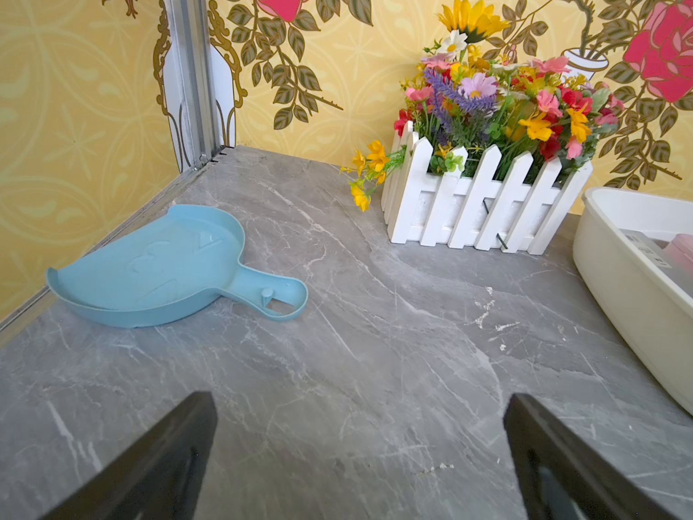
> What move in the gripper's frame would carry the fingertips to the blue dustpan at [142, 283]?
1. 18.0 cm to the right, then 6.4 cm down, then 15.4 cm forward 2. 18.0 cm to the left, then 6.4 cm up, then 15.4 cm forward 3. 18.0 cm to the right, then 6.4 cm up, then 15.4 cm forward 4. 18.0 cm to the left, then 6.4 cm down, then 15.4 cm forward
4
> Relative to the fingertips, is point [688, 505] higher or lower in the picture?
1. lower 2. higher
1
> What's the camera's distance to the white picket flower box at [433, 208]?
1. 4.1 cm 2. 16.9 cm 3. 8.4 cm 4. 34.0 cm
4
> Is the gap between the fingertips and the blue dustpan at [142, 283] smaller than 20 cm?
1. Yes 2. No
2
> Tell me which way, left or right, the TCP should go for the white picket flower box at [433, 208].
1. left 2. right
2
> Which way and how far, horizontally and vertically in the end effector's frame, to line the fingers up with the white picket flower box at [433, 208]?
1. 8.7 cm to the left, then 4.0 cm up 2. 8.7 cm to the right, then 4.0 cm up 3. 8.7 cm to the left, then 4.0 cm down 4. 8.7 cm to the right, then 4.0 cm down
4
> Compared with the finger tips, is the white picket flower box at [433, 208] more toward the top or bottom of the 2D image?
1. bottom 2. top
2
